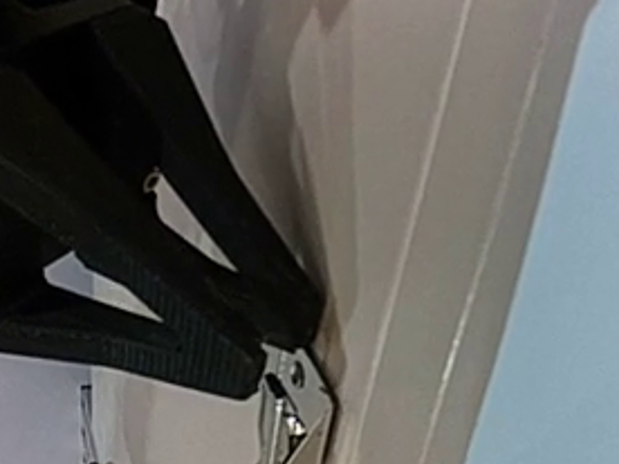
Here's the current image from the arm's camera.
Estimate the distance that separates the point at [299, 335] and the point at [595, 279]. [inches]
About 3.1 in
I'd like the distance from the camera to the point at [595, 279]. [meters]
About 0.079 m
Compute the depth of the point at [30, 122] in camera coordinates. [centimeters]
About 13.5 cm
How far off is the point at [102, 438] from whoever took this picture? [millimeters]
About 509 mm
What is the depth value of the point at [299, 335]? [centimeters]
About 14.8 cm
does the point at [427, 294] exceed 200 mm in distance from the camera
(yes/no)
No
